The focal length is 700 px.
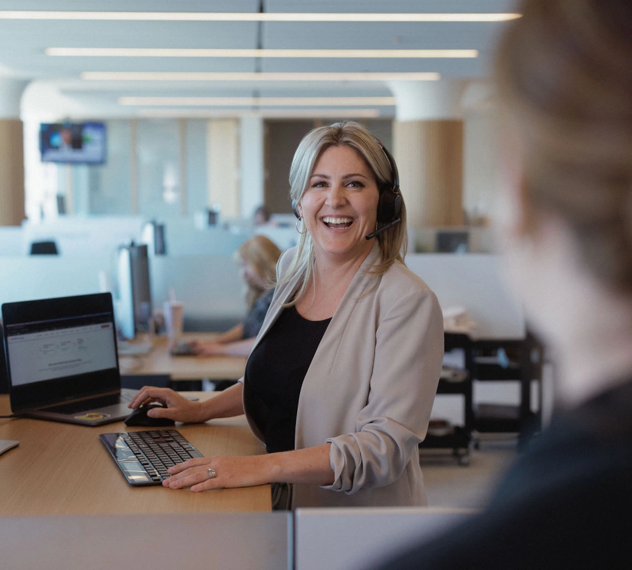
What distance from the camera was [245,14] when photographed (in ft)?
19.1

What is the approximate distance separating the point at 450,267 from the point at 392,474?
349 cm

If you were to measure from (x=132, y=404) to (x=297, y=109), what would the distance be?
11.5 m

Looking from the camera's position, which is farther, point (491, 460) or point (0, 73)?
point (0, 73)

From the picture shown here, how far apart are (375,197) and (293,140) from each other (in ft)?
43.2

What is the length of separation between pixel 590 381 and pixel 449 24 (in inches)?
252

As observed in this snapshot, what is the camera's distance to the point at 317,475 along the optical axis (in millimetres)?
1291

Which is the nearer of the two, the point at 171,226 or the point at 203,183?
the point at 171,226

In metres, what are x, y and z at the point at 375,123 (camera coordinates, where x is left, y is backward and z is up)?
(-1.23, -14.31, 3.30)

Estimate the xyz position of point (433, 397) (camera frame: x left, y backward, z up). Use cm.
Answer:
(-24, -140, -23)

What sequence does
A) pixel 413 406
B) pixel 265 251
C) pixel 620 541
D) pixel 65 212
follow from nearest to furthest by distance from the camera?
pixel 620 541 < pixel 413 406 < pixel 265 251 < pixel 65 212

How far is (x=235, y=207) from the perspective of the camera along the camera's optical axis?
14.2 metres

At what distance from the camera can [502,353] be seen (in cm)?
461

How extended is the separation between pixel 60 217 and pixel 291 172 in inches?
382

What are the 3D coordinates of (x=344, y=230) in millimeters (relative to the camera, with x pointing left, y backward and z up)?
(-67, -1648, 129)

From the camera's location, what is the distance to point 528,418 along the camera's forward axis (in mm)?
4270

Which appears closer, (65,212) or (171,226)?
(171,226)

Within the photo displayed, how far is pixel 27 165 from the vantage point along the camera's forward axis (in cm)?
1321

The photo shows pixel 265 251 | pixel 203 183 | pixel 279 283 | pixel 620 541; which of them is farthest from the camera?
pixel 203 183

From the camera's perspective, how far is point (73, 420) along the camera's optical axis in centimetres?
178

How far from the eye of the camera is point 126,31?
6.46 m

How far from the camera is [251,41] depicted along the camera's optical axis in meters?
6.89

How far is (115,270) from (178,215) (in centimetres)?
1052
